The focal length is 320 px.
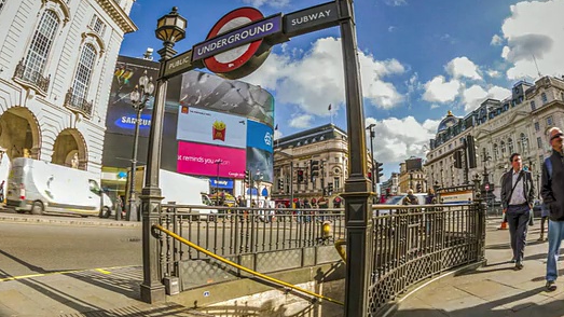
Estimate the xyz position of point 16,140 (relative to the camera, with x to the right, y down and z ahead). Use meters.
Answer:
(-17.86, -1.21, 20.93)

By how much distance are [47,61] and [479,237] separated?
23874mm

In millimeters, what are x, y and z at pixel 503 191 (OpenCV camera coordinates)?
(3897, 574, 5702)

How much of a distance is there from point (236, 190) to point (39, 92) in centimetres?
2776

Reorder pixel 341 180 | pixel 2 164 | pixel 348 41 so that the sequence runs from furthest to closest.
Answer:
pixel 341 180 → pixel 2 164 → pixel 348 41

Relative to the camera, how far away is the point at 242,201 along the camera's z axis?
25090 mm

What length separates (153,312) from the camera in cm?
357

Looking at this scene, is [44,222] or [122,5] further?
[122,5]

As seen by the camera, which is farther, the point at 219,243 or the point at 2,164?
the point at 2,164

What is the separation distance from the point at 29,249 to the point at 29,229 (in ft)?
11.2

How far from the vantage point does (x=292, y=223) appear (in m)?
7.24

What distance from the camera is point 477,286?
4211 millimetres

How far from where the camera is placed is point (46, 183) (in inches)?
586

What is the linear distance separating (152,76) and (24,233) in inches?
1208

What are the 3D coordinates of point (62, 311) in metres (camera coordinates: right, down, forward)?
(-2.29, 1.58, 3.31)

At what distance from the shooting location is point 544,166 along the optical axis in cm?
427

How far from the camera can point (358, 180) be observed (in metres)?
2.74

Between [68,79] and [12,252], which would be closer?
[12,252]

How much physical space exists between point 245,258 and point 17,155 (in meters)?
22.8

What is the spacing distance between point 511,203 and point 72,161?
30.2m

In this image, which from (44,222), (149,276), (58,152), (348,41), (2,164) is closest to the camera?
(348,41)

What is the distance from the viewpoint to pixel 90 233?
9.99 metres

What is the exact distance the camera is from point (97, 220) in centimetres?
1465
